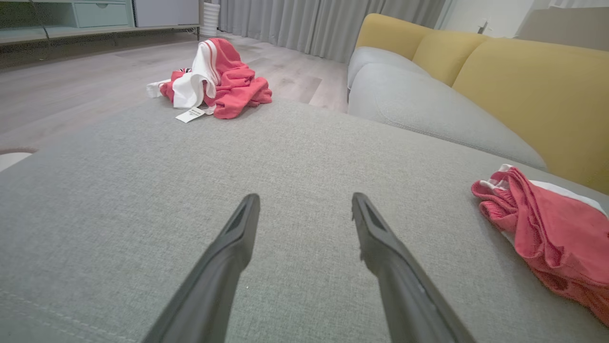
1. Looking at this photo, what's the depth of the point at (337, 12), in cm? No need to be exact. Say it as you would aloud.
three hundred fifteen centimetres
2. Between the point at (238, 188) and the point at (392, 41), which is at greater depth?
the point at (392, 41)
3. How far from the camera would you say the point at (222, 206) is, in cm? No need to be exact. Say it as you would aloud.
twenty-one centimetres
